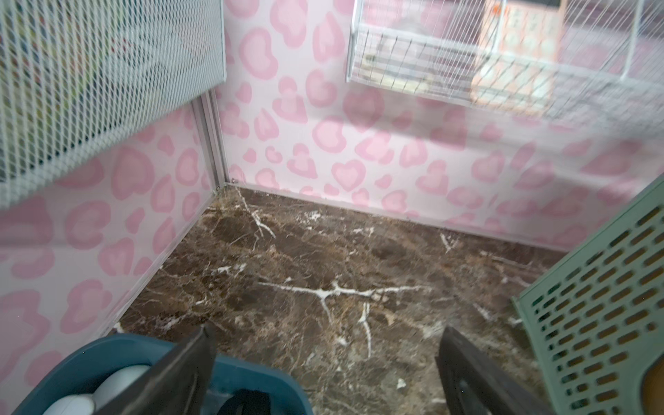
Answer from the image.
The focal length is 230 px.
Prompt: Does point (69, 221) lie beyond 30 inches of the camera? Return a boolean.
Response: False

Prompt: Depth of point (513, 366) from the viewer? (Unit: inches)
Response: Around 12.2 inches.

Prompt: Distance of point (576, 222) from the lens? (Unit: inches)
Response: Around 18.4 inches.

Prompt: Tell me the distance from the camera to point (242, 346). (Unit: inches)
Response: Around 11.7 inches.

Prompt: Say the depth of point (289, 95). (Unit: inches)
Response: Around 16.9 inches.

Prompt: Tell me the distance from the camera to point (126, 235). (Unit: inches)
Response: Around 13.9 inches.

